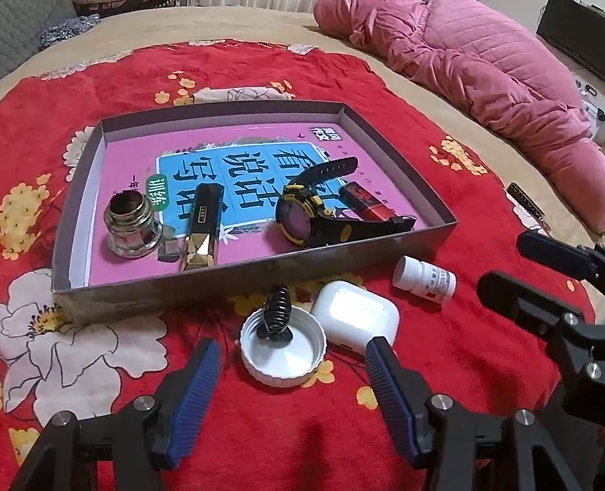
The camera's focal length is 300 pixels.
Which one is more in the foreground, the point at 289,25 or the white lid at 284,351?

The white lid at 284,351

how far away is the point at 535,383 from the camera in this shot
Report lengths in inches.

7.1 in

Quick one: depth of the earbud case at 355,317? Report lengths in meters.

0.186 m

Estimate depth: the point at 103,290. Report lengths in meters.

0.138 m

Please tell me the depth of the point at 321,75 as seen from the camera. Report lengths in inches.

20.2 in

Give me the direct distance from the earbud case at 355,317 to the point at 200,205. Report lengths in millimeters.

128 mm

